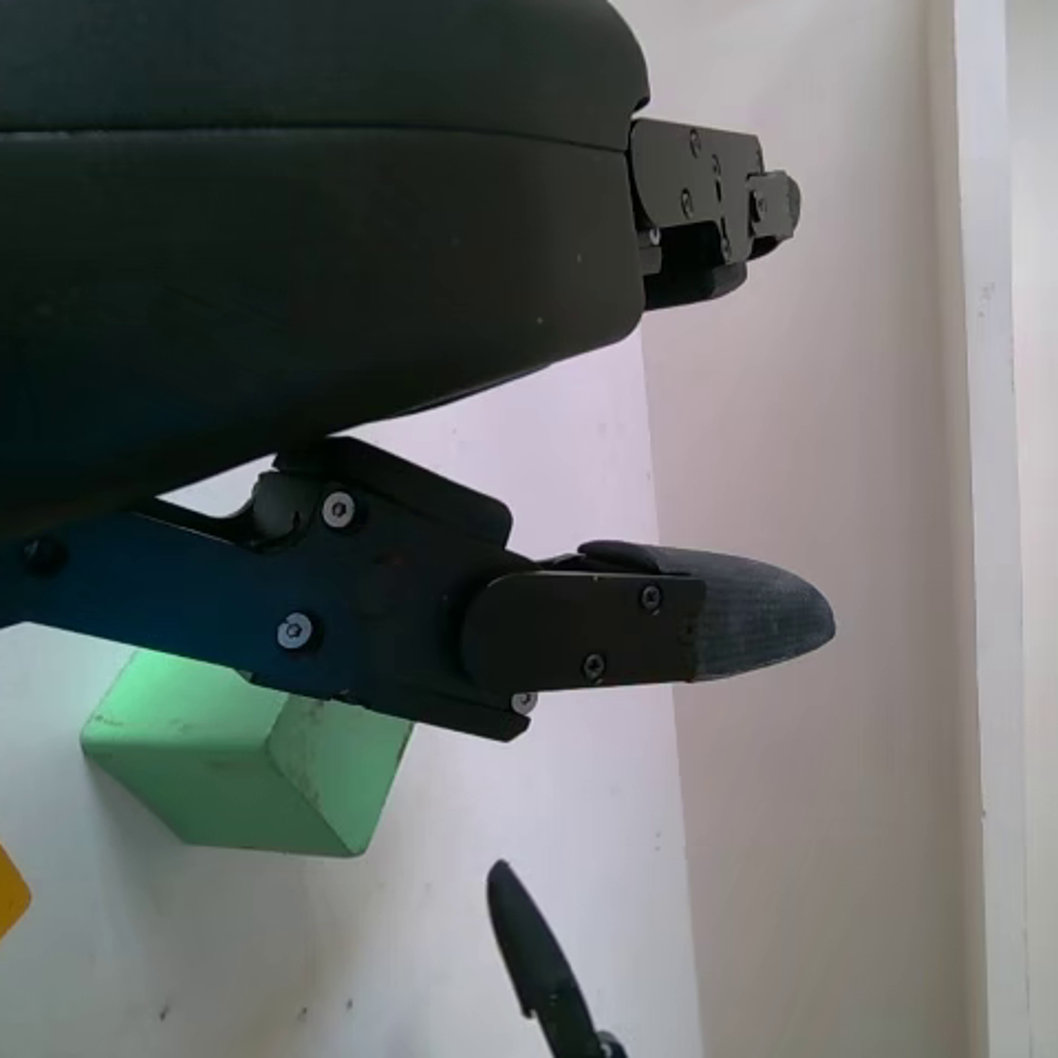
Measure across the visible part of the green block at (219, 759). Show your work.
True size ≈ 6.2 cm
Endpoints: (86, 721), (382, 806)
Size in pixels = √((382 − 86)² + (806 − 721)²) = 308 px
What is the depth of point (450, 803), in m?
0.325
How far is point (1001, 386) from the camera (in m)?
0.477
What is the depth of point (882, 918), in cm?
59.6
